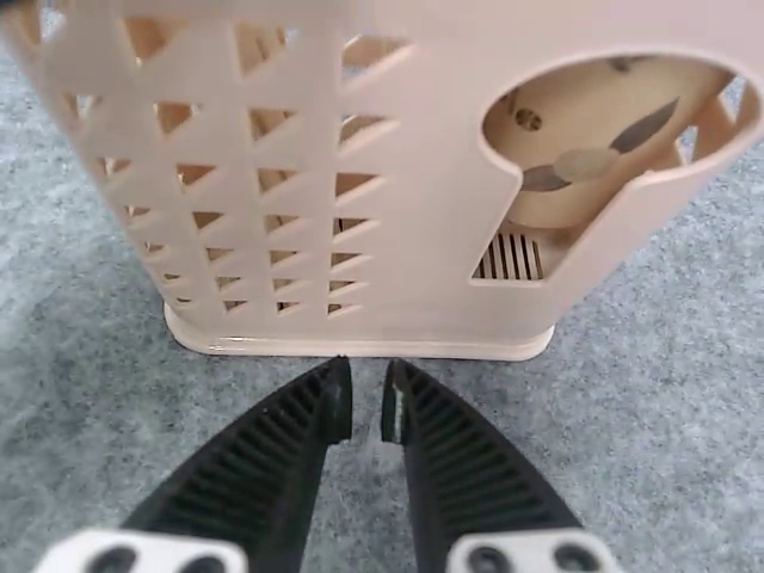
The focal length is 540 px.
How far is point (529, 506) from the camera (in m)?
0.09
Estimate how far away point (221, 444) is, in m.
0.10
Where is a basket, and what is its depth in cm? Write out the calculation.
Location: (373, 178)
Edges: (94, 180), (707, 180)
Size in the image = 707 - 94 = 613 px
True size ≈ 12.4 cm
Depth = focal length * true size / size in the image = 540 * 12.4 / 613 = 10.9 cm
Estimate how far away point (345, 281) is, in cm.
15.0
